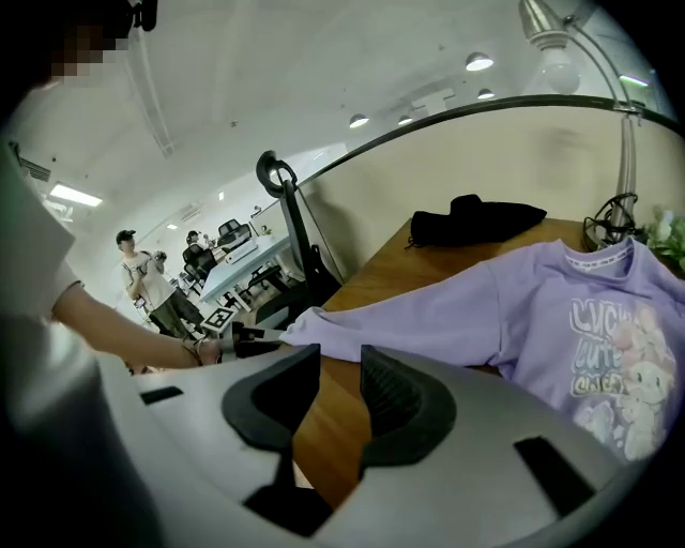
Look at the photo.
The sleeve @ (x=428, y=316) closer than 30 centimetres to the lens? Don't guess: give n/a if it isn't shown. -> yes
